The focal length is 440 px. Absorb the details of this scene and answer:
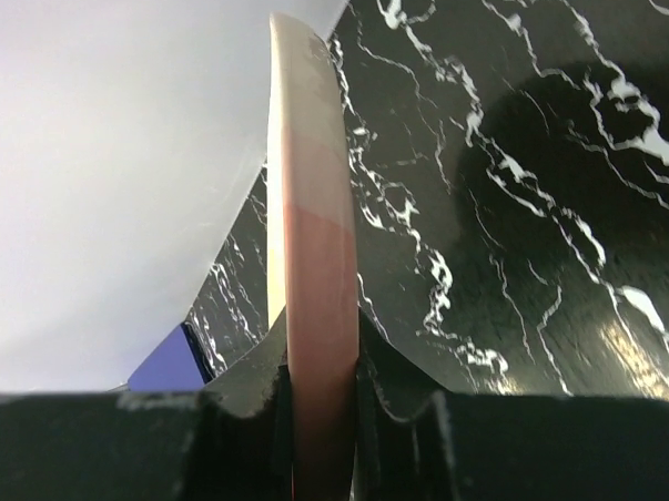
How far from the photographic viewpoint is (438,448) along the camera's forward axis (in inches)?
1.25

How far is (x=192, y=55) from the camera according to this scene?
0.308 meters

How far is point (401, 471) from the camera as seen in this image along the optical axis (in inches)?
1.88

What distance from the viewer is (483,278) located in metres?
0.292

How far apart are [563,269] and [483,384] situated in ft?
0.351

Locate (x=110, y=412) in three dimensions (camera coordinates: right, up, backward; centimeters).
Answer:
(-1.7, -1.2, -3.2)

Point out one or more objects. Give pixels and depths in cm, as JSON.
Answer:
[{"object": "plate", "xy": [311, 194], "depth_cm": 8.9}]

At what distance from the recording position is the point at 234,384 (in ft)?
0.260

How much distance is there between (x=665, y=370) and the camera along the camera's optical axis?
22.1cm

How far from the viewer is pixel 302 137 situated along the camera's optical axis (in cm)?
9.2

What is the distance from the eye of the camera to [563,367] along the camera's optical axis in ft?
0.861

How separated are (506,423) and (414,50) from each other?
303mm

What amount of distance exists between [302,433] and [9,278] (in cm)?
46.1

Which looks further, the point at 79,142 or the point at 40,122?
the point at 79,142

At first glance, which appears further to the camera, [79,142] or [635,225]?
[79,142]

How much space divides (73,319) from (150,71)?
40.3 centimetres

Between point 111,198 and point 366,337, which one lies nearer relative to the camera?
point 366,337

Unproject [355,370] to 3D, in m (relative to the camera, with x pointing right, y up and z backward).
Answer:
(0.004, -0.024, -0.088)
